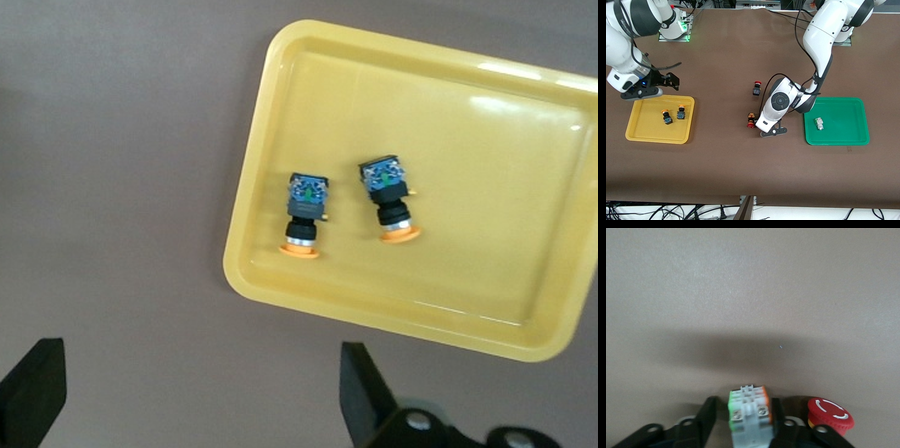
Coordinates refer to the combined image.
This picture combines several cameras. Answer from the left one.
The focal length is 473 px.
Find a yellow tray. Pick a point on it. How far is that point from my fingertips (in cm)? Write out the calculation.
Where the fingertips would meet: at (208, 353), depth: about 16.4 cm
Yellow tray: at (261, 143), depth: about 43.3 cm
Forward = object depth - fingertip depth = 43.3 - 16.4 = 26.9 cm
Right of the fingertips: about 3.1 cm
Down from the fingertips: about -9.6 cm
Straight-line distance = sqrt(forward^2 + right^2 + down^2) = sqrt(26.9^2 + 3.1^2 + (-9.6)^2) = 28.7 cm
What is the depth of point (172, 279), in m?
0.485
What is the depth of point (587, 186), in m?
0.426
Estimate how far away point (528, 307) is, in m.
0.456
